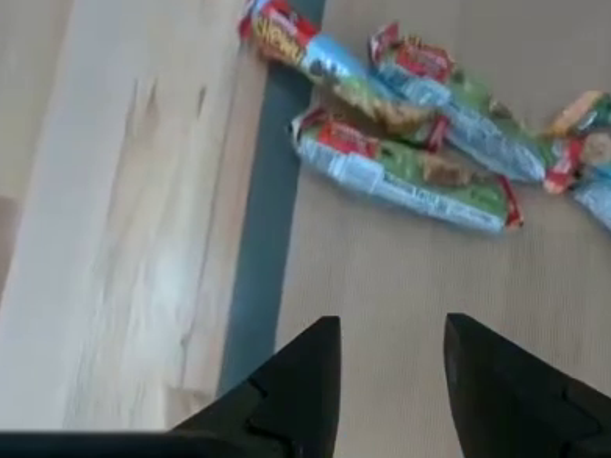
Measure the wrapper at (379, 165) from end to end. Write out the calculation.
Physical span ≈ 12.7 cm
Opposite edges: (291, 131), (521, 221)
Span in the image = sqrt((521 - 291)^2 + (221 - 131)^2) = 247 px
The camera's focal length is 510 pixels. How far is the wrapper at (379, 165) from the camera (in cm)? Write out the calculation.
Depth = focal length * physical span / span in the image = 510 * 12.7 / 247 = 26.2 cm
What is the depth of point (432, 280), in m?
0.28
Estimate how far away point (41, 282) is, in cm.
26.4
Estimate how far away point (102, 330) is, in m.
0.26
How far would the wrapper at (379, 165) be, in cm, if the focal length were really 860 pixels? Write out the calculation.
Depth = focal length * physical span / span in the image = 860 * 12.7 / 247 = 44.2 cm
